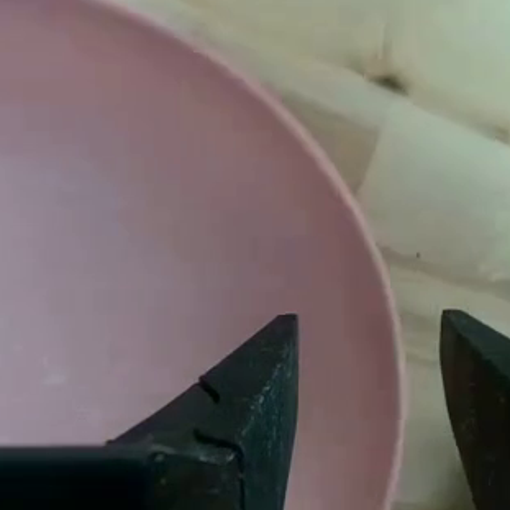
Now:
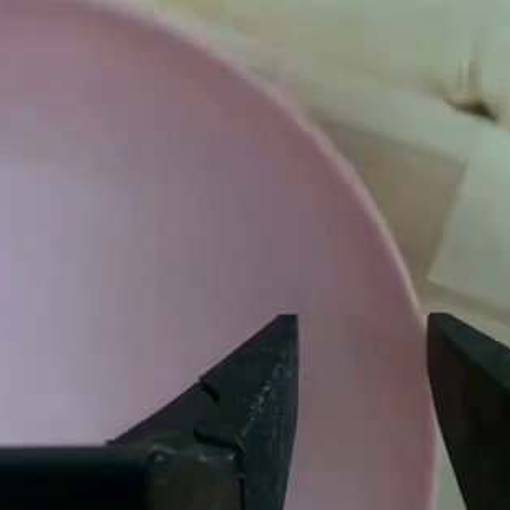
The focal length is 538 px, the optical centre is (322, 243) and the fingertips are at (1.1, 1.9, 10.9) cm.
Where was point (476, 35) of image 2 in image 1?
[390, 17]
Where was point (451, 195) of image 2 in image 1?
[367, 159]
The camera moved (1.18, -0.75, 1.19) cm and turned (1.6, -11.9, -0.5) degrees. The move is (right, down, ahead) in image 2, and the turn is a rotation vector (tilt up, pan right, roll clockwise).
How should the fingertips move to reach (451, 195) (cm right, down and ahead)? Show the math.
Same point in image 1: (367, 159)
Lens distortion: small
Corrected for the turn = (367, 159) rotated by (-1.6, 11.9, 0.5) degrees = (484, 172)
Parallax in x = 484 − 451 = 33 px
Pixels from centre = 484 − 322 = 162 px
Depth = (focal length × move right − pixels from centre × move ahead) ÷ parallax = (538 × 1.18 − 162 × 1.19) ÷ 33 = (634.84 − 192.78) ÷ 33 = 442.06 ÷ 33 = 13.4 cm
Right of the camera = (x − centre x) × depth ÷ focal length = (451 − 322) × 13.4 ÷ 538 = 3.2 cm
Down from the camera = (y − centre y) × depth ÷ focal length = (195 − 243) × 13.4 ÷ 538 = -1.2 cm
From the fingertips = (right, down, depth) − fingertips = (3.2, -1.2, 13.4) − (1.1, 1.9, 10.9) = (2.1, -3.1, 2.5) cm
Between the fingers? no
